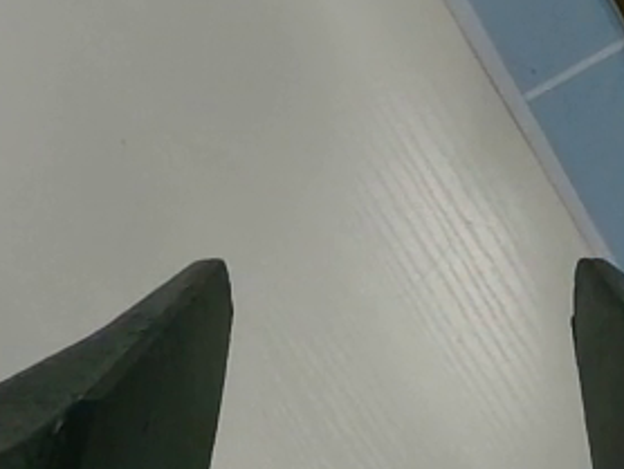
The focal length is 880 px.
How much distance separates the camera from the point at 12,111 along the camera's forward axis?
1.205ft

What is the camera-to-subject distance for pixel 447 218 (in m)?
0.33

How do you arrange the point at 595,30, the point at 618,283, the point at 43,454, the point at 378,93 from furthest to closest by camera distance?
the point at 378,93 → the point at 595,30 → the point at 618,283 → the point at 43,454

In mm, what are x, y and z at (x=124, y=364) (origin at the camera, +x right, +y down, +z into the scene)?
(-20, 14, 101)

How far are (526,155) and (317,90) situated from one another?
0.270 ft

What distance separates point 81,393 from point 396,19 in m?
0.25

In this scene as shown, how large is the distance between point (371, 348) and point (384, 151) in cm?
7.8

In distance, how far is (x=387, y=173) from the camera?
330mm

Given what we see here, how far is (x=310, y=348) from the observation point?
35.4 cm

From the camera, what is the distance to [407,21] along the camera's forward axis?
0.32 m

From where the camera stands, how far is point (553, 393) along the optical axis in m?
0.33

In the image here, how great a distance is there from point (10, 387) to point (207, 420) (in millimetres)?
41

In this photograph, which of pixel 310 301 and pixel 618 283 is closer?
pixel 618 283

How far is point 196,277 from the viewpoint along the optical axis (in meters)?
0.14

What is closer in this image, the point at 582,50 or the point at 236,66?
the point at 582,50

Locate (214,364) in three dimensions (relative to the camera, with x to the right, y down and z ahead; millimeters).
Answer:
(-15, 20, 139)

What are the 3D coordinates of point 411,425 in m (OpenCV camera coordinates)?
(0.040, 0.075, 0.349)

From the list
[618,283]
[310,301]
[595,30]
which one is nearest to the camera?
[618,283]

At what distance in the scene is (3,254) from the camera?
0.38 metres

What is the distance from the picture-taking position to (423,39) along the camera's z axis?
0.32 meters

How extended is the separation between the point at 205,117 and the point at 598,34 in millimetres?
152

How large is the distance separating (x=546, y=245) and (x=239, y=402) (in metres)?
0.14

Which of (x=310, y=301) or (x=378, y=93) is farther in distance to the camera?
(x=310, y=301)
